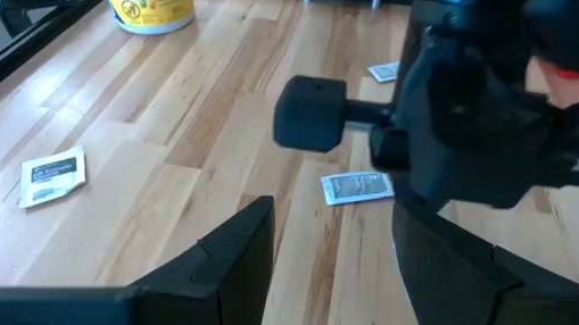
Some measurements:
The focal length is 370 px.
Compare the surface at column 526, row 244 with the surface at column 90, row 22: which one is closer to the camera? Answer: the surface at column 526, row 244
How far does the surface at column 567, row 142 sit from the surface at column 549, row 253, in inches? Answer: approx. 5.7 inches
Of the surface at column 365, row 32 and the surface at column 560, row 98, is the latter farther from the camera? Answer yes or no. Answer: no
Estimate the distance from the camera to the surface at column 167, row 259. Give it in inches. Answer: approx. 11.0 inches
I'd like to know the distance between the surface at column 365, row 32 and the surface at column 560, row 98. Give it in inches. Answer: approx. 9.9 inches
Let me know the depth of the surface at column 567, row 142. Give it in inches. Answer: approx. 6.8 inches
Along the viewing direction, how far away is the surface at column 549, row 253, in inches? Answer: approx. 10.8 inches
